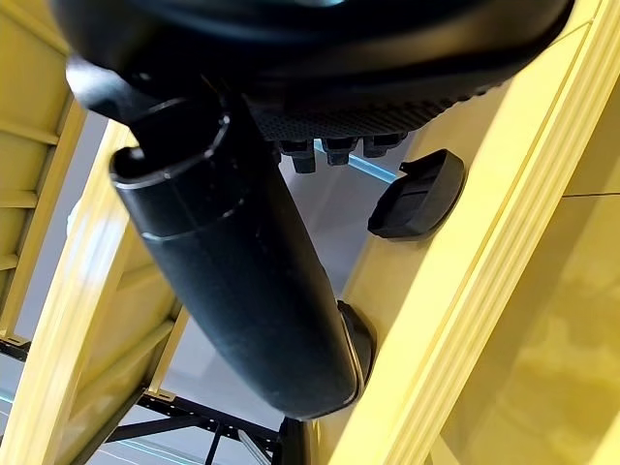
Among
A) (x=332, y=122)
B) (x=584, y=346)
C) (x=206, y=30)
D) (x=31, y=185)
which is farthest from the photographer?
(x=31, y=185)

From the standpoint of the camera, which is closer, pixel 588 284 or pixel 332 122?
pixel 332 122

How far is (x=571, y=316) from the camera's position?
530 millimetres

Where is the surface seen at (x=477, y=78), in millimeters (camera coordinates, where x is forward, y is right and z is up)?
(67, 38, 36)

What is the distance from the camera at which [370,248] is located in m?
0.678

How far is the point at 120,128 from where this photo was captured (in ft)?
0.949

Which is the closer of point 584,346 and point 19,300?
point 584,346

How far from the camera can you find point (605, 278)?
1.639 ft

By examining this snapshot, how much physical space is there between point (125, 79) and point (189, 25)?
1.9 cm

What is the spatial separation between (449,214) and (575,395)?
0.388 meters

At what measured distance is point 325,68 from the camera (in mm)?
61

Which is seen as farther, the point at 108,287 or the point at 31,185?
the point at 31,185

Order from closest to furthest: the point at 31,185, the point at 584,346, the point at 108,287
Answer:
the point at 108,287, the point at 584,346, the point at 31,185

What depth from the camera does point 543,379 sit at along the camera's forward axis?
1.747 ft

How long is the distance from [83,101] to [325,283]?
78 mm

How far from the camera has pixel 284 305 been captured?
8.1cm

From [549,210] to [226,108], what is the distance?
35.8 centimetres

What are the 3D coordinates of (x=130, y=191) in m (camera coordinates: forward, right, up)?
(0.064, -0.039, 0.010)

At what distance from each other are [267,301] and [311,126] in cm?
4.8

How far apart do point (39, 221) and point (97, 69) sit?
35.28 inches

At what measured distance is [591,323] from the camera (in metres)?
0.494

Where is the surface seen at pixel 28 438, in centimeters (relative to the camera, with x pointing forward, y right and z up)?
(32.3, -31.8, -22.7)

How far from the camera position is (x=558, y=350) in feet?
1.731
